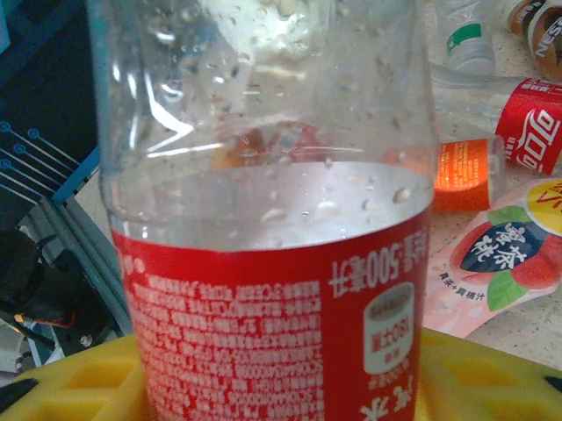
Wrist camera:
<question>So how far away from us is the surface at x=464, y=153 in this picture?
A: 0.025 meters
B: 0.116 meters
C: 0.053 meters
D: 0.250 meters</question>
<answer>D</answer>
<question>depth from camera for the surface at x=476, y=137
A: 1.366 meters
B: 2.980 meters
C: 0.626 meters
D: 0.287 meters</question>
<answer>D</answer>
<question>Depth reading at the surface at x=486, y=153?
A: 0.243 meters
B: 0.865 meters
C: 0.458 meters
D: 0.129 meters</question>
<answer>A</answer>
